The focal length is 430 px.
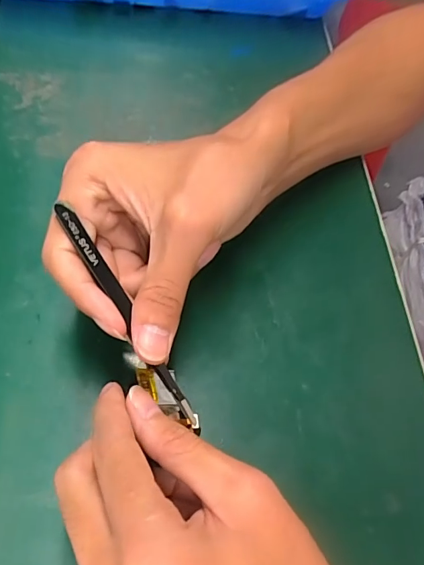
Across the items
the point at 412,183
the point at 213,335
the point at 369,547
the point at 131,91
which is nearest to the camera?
the point at 369,547

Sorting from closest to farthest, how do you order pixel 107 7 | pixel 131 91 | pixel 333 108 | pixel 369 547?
pixel 369 547, pixel 333 108, pixel 131 91, pixel 107 7

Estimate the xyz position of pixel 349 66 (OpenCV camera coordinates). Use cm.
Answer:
(7.6, -12.0, 31.4)

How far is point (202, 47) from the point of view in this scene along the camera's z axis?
0.44 m

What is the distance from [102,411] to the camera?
0.537 feet

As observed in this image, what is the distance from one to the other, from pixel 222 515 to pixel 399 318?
187 millimetres

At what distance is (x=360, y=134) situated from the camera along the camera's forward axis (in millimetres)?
325

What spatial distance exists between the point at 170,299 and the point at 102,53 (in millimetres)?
301

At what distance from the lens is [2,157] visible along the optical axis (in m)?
0.31

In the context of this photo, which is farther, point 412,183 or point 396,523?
point 412,183

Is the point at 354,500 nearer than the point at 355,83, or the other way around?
the point at 354,500

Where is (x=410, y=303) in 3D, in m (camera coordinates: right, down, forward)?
(0.298, 0.054, 0.737)

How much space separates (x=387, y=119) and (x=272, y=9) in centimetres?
18.3

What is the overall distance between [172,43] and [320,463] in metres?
0.38

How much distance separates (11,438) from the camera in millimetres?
195

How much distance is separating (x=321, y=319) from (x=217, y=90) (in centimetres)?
22.3

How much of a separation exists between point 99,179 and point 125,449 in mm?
125

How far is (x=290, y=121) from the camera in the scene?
0.846 feet

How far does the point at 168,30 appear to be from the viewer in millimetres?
443

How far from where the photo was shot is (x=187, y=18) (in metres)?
0.45

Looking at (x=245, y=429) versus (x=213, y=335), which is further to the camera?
(x=213, y=335)

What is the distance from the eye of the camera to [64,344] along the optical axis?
23.2cm

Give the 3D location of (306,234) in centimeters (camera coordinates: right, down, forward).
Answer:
(5.8, -2.4, 31.5)
